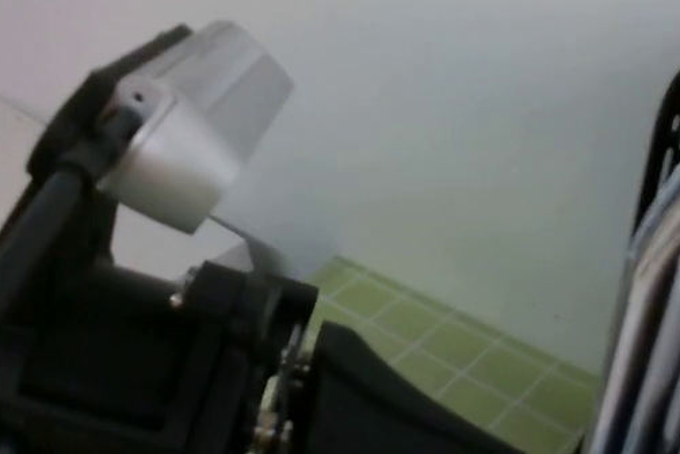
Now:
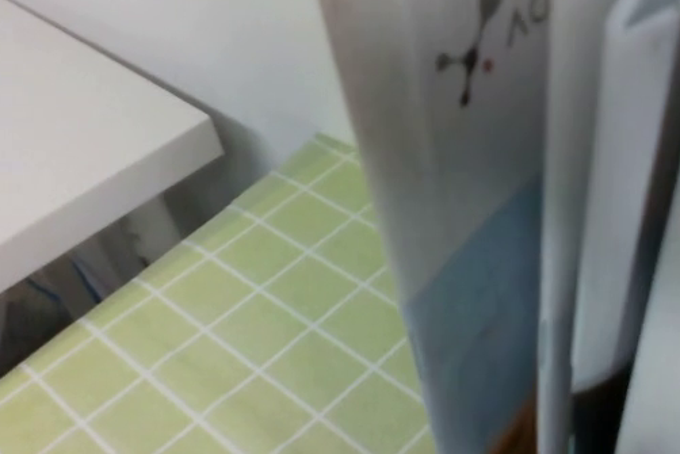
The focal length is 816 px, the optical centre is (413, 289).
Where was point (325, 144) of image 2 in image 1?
[341, 263]
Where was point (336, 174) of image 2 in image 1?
[355, 284]
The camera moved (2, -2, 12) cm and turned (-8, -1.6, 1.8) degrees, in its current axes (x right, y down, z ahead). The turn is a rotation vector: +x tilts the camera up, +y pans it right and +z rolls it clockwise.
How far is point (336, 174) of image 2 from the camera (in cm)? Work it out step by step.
Match in image 1: (355, 284)
Lens distortion: small
Without the rotation = (355, 284) rotated by (8, 1.6, -1.8) degrees = (375, 171)
Parallax in x = 375 − 336 = 39 px
Pixels from centre = 375 − 413 = -38 px
Depth = (focal length × move right − pixels from centre × move ahead) ÷ parallax = (816 × 2 − (-38) × 12) ÷ 39 = (1632 − (-456)) ÷ 39 = 2088 ÷ 39 = 53.5 cm
